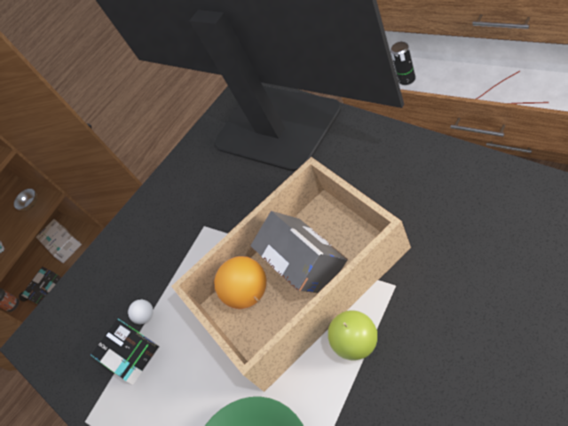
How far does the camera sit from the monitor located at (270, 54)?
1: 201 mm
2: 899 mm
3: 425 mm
2
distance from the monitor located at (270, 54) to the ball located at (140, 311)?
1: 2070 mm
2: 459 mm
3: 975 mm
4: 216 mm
2
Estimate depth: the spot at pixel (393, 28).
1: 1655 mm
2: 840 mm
1
